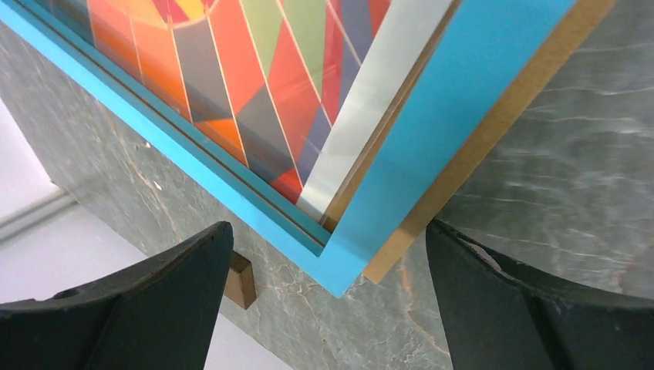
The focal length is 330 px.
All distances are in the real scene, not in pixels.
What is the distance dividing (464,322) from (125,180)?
0.35m

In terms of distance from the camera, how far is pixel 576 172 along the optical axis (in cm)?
10.5

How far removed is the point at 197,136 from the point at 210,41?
59 mm

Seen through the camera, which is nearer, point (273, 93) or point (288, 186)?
point (273, 93)

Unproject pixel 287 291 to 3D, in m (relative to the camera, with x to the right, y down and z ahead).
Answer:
(-0.037, 0.086, 0.272)

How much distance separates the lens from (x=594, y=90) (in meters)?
0.09

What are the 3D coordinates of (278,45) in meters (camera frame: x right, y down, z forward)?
(-0.022, -0.057, 0.134)

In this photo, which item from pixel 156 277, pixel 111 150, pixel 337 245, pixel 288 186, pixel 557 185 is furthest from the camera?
pixel 111 150

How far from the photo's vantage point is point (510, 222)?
12.8 centimetres

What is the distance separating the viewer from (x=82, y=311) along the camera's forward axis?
60mm

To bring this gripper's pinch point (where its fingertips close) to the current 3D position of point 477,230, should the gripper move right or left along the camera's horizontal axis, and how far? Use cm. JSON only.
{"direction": "right", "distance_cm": 6.3}

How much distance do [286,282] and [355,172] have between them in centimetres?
15.0

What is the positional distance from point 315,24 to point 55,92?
1.088 ft

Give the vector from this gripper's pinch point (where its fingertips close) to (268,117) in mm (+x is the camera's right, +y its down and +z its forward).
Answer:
(-29, -51, 10)

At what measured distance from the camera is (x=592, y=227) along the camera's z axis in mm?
112

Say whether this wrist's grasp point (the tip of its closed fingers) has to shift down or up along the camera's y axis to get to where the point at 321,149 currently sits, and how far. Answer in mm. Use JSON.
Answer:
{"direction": "up", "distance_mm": 35}

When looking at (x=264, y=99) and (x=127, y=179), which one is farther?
(x=127, y=179)

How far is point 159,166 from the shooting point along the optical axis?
27.9 cm

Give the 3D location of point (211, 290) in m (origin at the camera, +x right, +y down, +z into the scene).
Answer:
(-0.044, 0.038, 0.122)

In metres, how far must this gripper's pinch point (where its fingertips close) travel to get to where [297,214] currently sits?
0.03

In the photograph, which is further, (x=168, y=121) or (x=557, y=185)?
(x=168, y=121)

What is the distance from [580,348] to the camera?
0.06 meters

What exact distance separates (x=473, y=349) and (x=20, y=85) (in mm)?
489

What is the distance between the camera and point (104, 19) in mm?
196

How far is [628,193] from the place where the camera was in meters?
0.10

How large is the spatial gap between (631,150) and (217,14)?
0.16 meters

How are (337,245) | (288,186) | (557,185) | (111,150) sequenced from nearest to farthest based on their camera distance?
(557,185), (337,245), (288,186), (111,150)
